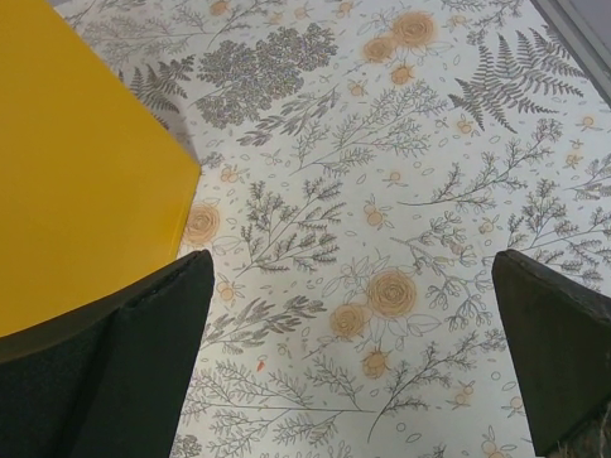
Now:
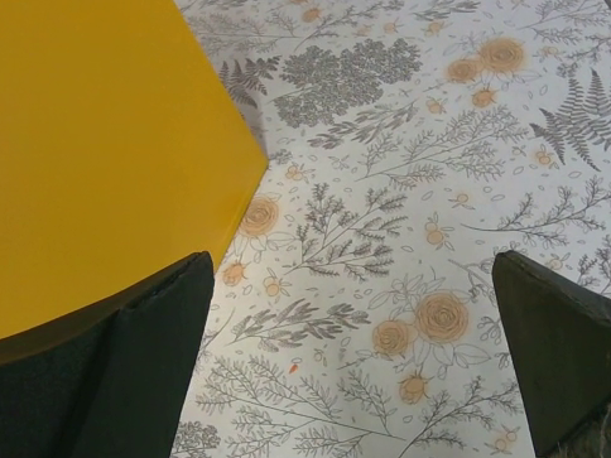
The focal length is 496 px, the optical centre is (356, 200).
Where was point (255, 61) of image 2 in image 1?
[169, 63]
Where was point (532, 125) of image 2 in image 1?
[450, 96]
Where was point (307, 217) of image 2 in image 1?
[249, 217]
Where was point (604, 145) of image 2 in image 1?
[517, 107]
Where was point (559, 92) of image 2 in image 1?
[472, 60]
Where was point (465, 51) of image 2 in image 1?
[377, 29]
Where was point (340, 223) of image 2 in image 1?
[282, 219]
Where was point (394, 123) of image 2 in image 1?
[319, 110]
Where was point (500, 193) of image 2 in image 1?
[429, 167]
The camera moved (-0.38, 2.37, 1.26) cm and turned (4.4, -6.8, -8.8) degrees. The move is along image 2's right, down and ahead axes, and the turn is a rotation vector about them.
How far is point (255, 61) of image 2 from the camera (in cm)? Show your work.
Same point in image 1: (169, 63)
Lens distortion: small
Without the rotation = (169, 63) rotated by (-4.4, 6.8, 8.8) degrees = (255, 86)
Disparity in y = 86 − 61 = 25 px
Pixels from centre = 86 − 200 = -114 px
Depth = (focal length × move down − pixels from centre × move ahead) ÷ disparity = (496 × 2.37 − (-114) × 1.26) ÷ 25 = (1175.52 − (-143.64)) ÷ 25 = 1319.16 ÷ 25 = 52.8 cm
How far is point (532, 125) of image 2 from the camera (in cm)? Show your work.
Same point in image 1: (450, 96)
Lens distortion: small
Without the rotation = (450, 96) rotated by (-4.4, 6.8, 8.8) degrees = (523, 153)
Disparity in y = 153 − 125 = 28 px
Pixels from centre = 153 − 200 = -47 px
Depth = (focal length × move down − pixels from centre × move ahead) ÷ disparity = (496 × 2.37 − (-47) × 1.26) ÷ 28 = (1175.52 − (-59.22)) ÷ 28 = 1234.74 ÷ 28 = 44.1 cm
